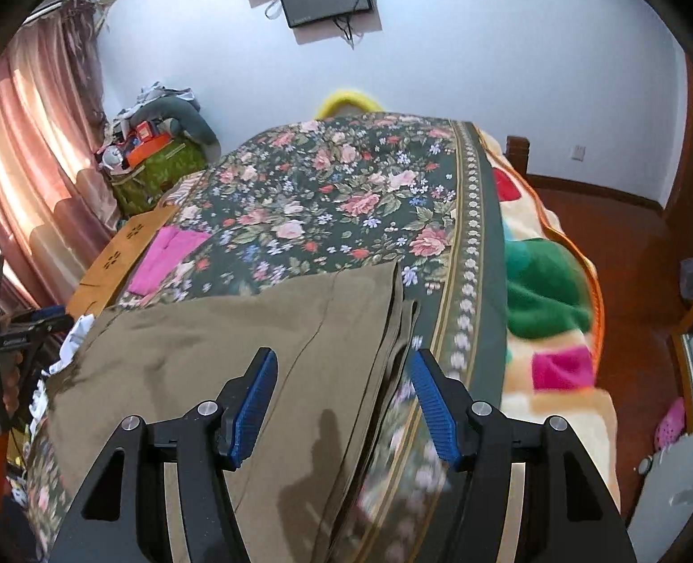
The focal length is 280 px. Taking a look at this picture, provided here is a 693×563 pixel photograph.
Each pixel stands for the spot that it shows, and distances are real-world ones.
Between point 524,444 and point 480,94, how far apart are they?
1.440 metres

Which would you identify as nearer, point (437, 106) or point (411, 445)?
point (411, 445)

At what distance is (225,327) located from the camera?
258mm

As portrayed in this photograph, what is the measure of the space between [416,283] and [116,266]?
32.59 inches

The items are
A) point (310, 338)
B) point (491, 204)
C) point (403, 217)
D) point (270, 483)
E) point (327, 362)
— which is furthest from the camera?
point (403, 217)

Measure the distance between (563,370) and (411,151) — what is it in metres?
0.425

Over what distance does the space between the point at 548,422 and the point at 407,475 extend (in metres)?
0.118

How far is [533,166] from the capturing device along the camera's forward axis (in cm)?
116.2

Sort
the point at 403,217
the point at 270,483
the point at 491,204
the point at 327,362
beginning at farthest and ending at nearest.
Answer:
1. the point at 403,217
2. the point at 491,204
3. the point at 327,362
4. the point at 270,483

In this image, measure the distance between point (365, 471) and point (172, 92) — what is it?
75.12 inches

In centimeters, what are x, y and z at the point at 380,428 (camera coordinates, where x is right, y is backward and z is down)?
(2.4, -17.7, 10.5)

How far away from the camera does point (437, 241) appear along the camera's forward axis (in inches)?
12.27

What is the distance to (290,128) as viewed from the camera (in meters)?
0.657

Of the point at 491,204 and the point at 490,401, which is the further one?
the point at 491,204

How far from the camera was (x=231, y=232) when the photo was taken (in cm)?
36.7

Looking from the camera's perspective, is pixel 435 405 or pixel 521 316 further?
pixel 521 316

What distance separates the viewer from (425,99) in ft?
3.551

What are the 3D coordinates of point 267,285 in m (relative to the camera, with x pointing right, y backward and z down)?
(-0.091, -0.310, 0.005)

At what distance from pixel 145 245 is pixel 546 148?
179.8 centimetres

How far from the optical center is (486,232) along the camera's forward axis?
0.933 feet

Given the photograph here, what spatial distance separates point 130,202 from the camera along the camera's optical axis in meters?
1.357

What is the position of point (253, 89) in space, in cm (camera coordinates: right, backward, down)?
(-50.1, -118.1, -105.4)

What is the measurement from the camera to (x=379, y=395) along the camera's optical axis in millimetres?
188
